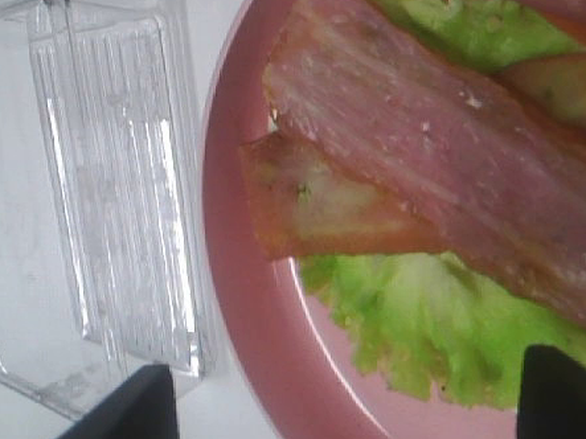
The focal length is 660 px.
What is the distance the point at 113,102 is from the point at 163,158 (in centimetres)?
4.2

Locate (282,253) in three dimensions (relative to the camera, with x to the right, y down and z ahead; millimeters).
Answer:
(-3, 11, 220)

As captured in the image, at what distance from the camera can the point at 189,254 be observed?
30.5 cm

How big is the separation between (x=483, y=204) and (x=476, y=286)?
0.025 m

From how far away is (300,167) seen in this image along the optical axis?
0.678ft

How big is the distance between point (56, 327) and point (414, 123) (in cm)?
30.8

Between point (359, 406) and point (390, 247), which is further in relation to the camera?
point (359, 406)

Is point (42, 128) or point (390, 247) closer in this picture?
point (390, 247)

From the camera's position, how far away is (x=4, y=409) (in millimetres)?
510

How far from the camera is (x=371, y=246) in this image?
194 mm

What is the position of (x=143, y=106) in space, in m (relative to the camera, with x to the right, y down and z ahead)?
(-0.067, -0.051, 0.307)

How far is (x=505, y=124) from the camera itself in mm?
150

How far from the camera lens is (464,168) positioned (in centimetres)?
16.1

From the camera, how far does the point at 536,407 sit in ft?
0.347

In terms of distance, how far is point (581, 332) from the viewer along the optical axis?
15.6cm

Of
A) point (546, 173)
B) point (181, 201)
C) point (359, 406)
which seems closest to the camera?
point (546, 173)

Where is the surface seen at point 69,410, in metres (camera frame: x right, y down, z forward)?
(-0.103, 0.089, 0.314)

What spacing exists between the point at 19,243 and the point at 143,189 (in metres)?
0.116

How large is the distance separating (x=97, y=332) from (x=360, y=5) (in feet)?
0.904

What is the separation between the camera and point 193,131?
0.289m

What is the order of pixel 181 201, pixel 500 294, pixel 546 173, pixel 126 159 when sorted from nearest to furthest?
pixel 546 173
pixel 500 294
pixel 181 201
pixel 126 159

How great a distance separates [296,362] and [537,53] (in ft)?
0.476

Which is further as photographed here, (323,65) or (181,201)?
(181,201)
